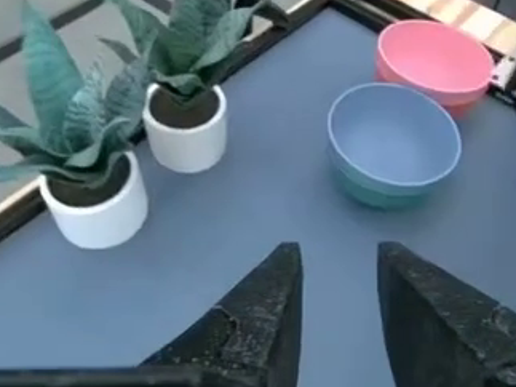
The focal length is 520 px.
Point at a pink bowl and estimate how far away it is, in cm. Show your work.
Position in the image: (432, 58)
Edges: (378, 37), (488, 84)
Size in pixels = √((488 - 378)² + (84 - 37)²) = 120 px
True size ≈ 15.4 cm
Distance = focal length · true size / size in pixels = 520 · 15.4 / 120 = 66.7 cm
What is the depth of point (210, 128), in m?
0.584
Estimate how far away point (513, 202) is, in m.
0.642
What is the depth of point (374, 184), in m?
0.538
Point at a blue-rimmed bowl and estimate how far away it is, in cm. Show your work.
Position in the image: (395, 138)
Edges: (331, 146), (460, 146)
Size in pixels = 460 - 331 = 129 px
True size ≈ 14.8 cm
Distance = focal length · true size / size in pixels = 520 · 14.8 / 129 = 59.7 cm
